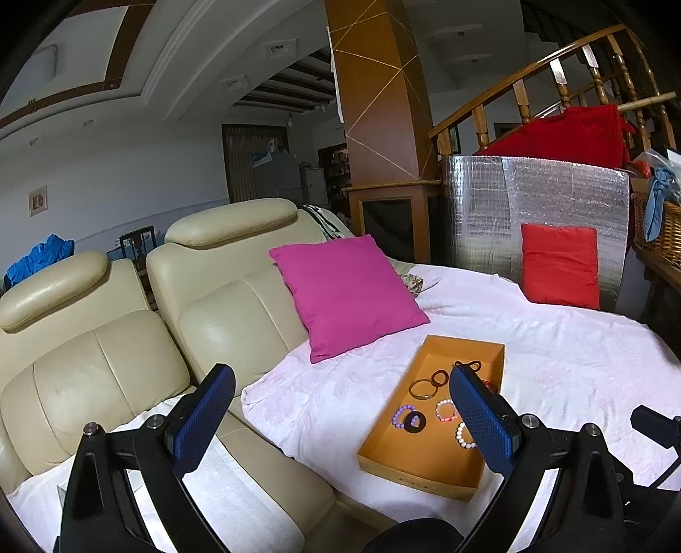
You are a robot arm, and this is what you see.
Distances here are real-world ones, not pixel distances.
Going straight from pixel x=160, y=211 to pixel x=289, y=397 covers 397.7 cm.
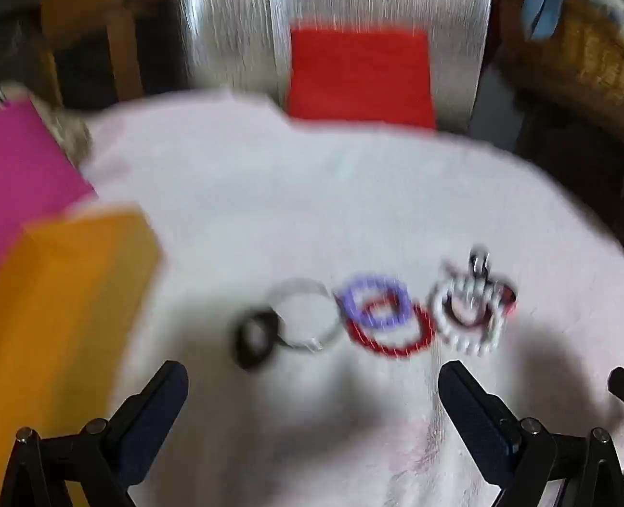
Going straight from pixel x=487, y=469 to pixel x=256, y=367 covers 17.4 cm.
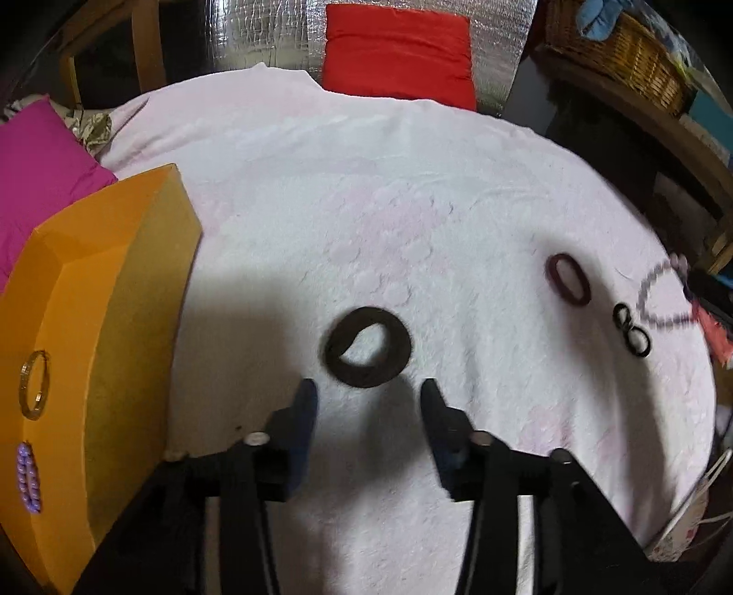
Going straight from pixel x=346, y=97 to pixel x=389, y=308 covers 46.5 cm.
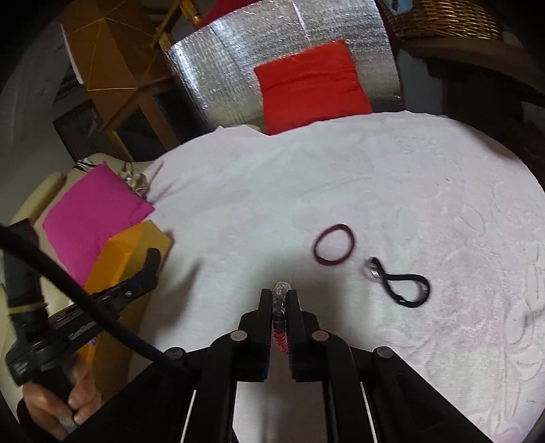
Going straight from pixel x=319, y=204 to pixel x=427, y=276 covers 16.7 cm.
